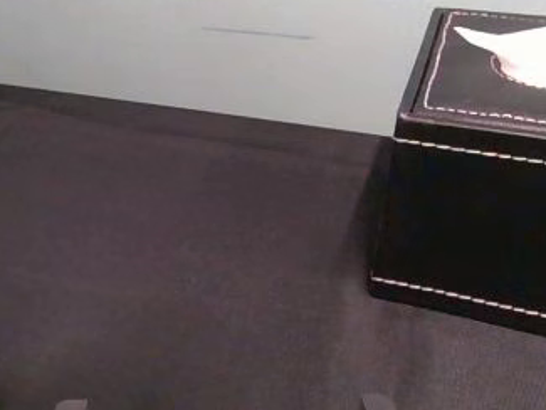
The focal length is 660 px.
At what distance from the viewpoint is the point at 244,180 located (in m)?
0.39

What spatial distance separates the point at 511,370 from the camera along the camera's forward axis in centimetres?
28.8

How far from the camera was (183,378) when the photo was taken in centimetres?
27.5

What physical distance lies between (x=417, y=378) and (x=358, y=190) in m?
0.14

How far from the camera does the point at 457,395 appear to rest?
0.905ft

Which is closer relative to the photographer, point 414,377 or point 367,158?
point 414,377

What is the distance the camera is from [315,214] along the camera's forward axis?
1.214ft

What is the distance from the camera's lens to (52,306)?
30.5 centimetres

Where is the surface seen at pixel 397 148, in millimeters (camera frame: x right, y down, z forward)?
(48, -22, 272)

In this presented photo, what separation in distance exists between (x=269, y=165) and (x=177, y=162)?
57 millimetres

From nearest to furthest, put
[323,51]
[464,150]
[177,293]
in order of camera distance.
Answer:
[464,150] → [177,293] → [323,51]

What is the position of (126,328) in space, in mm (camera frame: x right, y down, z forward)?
(-67, 57, 296)

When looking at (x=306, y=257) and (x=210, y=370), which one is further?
(x=306, y=257)

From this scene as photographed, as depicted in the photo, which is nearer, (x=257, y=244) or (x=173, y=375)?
(x=173, y=375)

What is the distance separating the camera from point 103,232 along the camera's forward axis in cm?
35.2

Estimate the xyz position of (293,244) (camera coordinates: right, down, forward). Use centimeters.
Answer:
(1.0, 2.1, 34.9)

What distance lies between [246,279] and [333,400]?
79 mm

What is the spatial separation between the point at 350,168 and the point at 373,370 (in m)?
0.15

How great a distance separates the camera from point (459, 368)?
28.7 centimetres

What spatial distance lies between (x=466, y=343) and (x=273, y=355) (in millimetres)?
83

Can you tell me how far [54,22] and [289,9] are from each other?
0.29m

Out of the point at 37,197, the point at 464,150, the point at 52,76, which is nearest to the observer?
the point at 464,150

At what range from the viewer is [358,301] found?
31.6 centimetres
